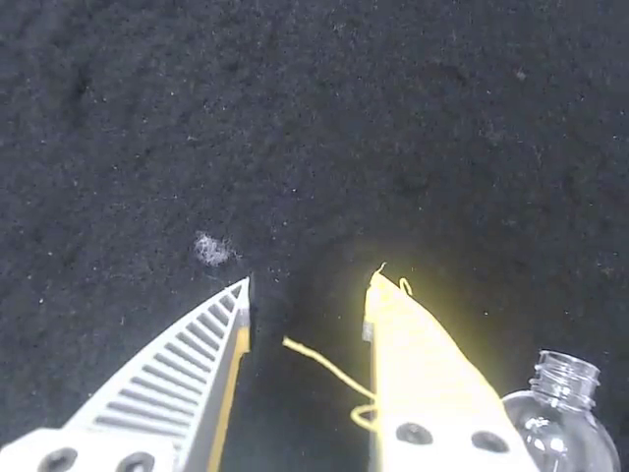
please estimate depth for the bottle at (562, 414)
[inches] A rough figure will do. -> 6
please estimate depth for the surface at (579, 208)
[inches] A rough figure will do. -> 7
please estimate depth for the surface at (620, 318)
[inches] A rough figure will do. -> 7
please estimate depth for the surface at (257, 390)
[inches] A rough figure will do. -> 6
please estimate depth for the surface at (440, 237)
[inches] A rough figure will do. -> 7
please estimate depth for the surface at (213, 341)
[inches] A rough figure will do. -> 4
